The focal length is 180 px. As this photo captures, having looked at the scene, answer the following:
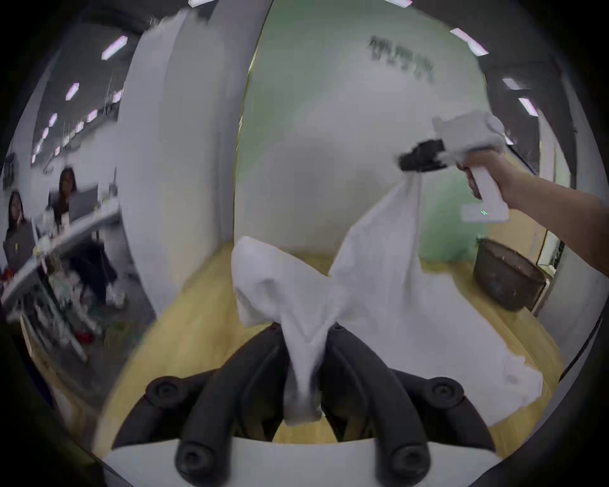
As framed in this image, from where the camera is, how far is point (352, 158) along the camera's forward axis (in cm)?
55.1

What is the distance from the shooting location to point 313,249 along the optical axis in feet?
2.150

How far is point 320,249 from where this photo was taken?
0.659m

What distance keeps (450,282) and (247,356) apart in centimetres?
70.4

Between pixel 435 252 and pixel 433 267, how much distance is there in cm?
11.5

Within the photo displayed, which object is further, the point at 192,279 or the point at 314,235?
the point at 314,235

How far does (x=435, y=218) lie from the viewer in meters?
0.623

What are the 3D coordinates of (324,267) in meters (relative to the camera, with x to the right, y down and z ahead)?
(0.059, 0.070, 0.544)

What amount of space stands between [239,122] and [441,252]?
0.944m

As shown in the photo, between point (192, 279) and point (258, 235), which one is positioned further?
point (258, 235)

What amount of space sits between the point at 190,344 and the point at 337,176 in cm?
61.0

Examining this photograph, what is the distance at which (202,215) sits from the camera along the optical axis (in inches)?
19.56

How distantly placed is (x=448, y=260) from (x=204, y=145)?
1.065 meters

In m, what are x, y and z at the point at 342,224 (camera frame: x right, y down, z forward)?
(0.133, -0.073, 0.634)

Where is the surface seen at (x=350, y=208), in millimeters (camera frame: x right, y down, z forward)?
(162, -126, 614)

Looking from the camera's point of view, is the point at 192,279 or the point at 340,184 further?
the point at 340,184

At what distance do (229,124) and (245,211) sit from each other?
28.5 cm

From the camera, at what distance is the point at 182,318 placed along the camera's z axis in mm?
298

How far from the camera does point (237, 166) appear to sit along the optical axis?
1.627 feet

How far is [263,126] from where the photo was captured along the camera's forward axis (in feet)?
1.586

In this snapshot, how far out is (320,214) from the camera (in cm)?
62.7
